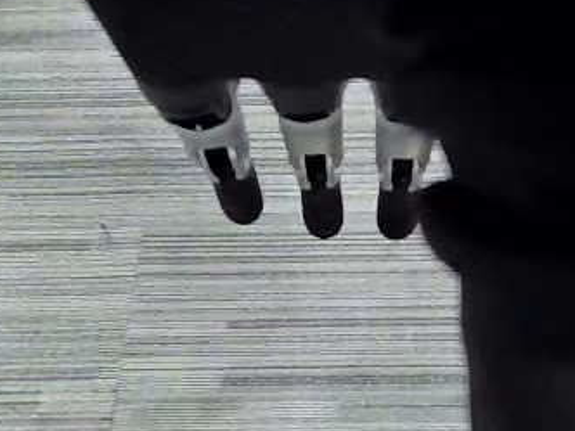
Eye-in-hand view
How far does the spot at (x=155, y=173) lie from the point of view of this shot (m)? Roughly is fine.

About 0.71 m.

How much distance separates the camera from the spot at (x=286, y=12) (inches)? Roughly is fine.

About 3 in.

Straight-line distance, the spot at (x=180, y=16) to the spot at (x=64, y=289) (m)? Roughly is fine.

About 0.63 m.

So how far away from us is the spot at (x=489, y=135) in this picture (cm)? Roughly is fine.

About 6 cm.

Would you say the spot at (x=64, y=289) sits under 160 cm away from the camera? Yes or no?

Yes.

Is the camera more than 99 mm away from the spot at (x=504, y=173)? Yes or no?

No.

